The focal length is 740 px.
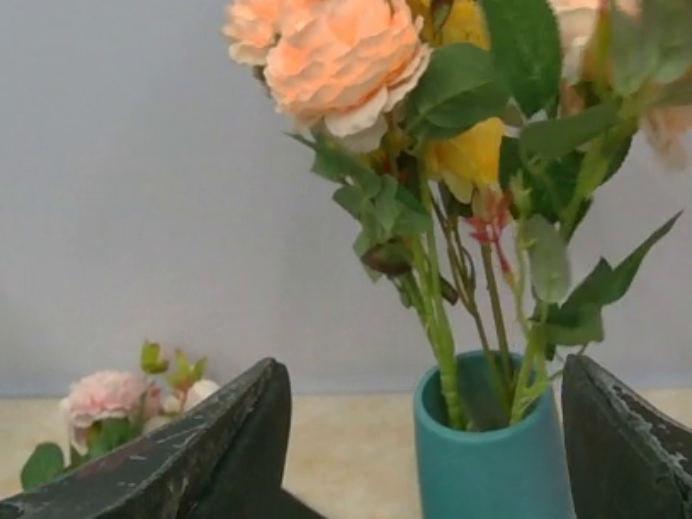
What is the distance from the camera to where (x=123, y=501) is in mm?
80

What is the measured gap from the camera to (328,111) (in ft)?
1.00

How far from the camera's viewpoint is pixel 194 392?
683 mm

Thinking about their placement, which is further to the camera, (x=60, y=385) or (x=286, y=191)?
(x=60, y=385)

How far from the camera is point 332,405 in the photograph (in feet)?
2.34

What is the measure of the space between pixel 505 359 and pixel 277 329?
0.37m

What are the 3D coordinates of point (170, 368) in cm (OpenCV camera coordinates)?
(-17.3, 11.0, 77.1)

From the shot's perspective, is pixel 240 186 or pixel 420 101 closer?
pixel 420 101

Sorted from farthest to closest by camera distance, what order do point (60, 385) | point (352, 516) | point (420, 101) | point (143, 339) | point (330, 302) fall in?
point (60, 385), point (143, 339), point (330, 302), point (352, 516), point (420, 101)

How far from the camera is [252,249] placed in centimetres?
68.8

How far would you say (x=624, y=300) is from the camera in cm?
61.9

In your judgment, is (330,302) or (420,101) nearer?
(420,101)

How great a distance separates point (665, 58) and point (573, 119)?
0.130 feet

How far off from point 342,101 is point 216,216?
401mm

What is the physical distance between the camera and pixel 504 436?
33.8cm

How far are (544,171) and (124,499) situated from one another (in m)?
0.25

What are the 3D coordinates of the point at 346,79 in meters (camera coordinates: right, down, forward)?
(0.001, -0.071, 0.294)

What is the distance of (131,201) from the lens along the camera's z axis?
2.281 feet

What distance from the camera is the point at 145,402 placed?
25.95 inches

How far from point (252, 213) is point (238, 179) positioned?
1.30 inches

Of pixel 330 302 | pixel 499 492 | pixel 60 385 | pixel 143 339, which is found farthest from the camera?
pixel 60 385

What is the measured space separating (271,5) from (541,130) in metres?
0.15

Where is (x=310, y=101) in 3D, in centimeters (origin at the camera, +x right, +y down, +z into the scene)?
(-1.3, -6.3, 30.0)
